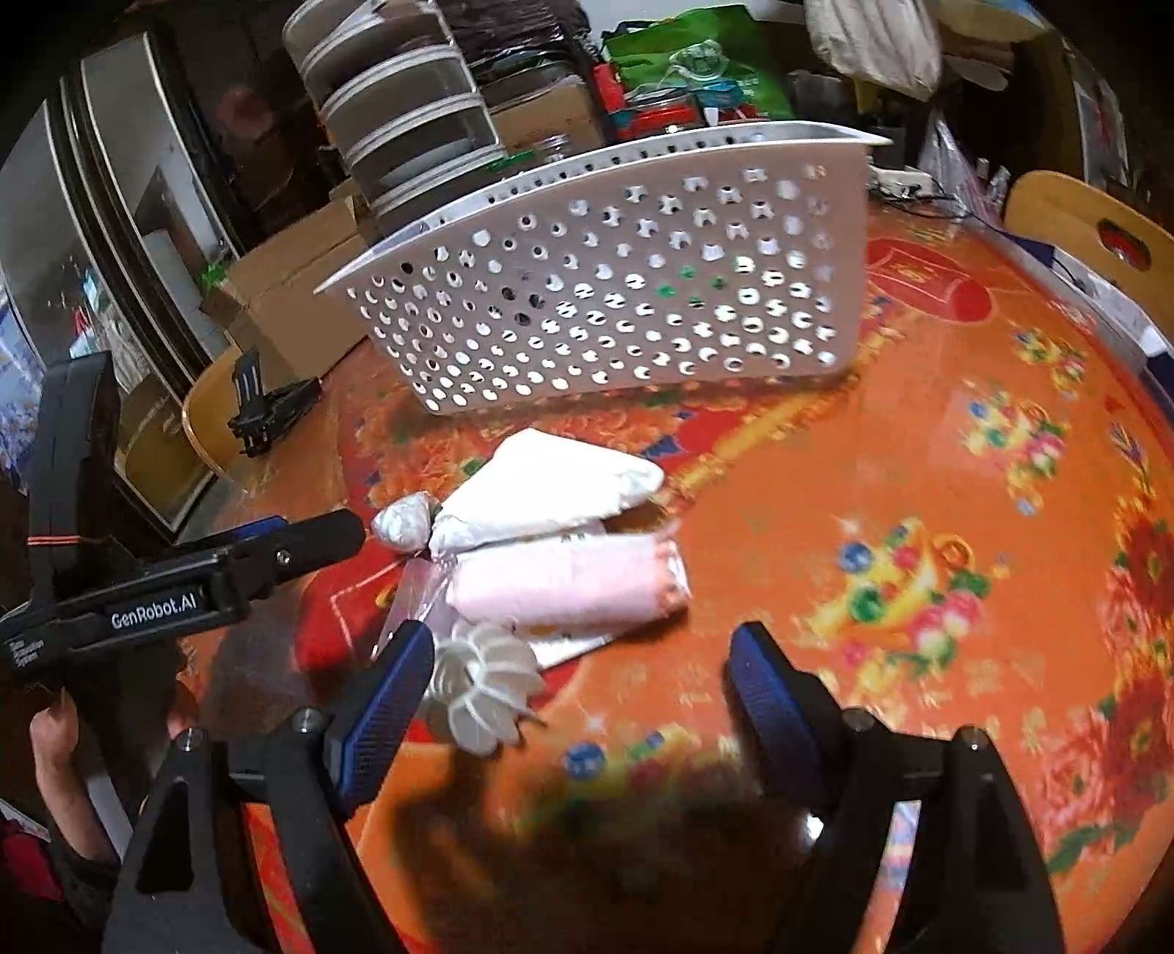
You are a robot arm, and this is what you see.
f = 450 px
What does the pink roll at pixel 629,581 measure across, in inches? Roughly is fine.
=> 1 inch
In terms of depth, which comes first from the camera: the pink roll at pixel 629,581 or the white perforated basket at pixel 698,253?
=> the pink roll
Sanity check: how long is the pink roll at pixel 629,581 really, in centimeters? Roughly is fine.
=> 8 centimeters
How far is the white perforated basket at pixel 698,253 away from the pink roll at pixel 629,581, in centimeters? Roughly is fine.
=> 13 centimeters
